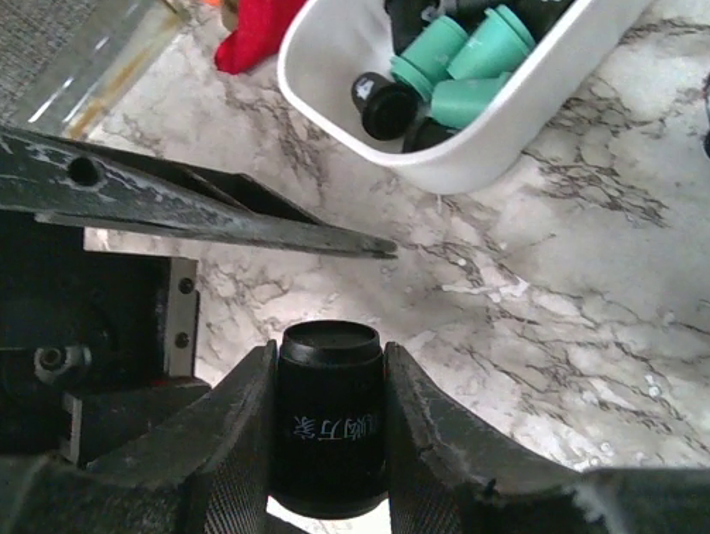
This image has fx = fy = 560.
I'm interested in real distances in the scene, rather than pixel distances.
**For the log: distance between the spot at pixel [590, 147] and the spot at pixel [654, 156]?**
31 mm

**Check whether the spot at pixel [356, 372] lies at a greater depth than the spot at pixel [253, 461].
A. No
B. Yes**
B. Yes

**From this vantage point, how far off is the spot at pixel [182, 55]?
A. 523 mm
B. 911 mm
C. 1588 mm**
A. 523 mm

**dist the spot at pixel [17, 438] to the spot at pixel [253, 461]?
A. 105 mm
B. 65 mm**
A. 105 mm

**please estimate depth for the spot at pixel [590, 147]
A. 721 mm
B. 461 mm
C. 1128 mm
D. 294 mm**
D. 294 mm

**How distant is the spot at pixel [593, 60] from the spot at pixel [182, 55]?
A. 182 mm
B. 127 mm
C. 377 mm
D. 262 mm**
C. 377 mm

